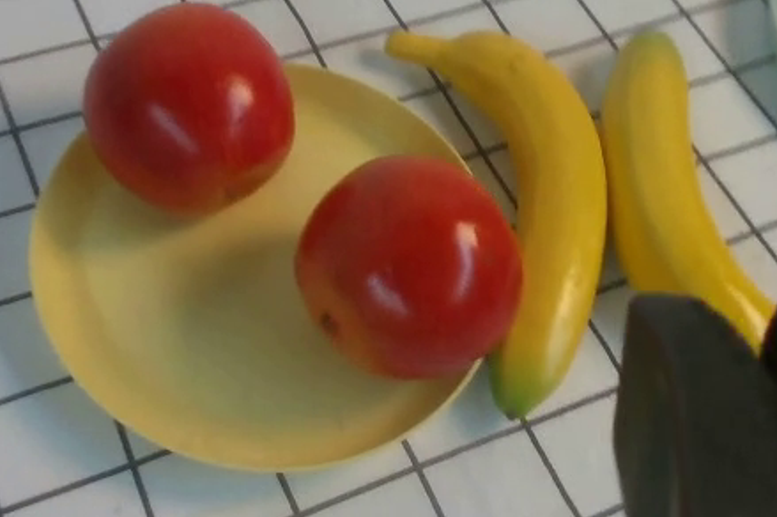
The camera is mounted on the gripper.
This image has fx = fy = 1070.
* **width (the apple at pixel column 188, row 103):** 3.1 in
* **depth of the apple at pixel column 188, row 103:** 15.4 in
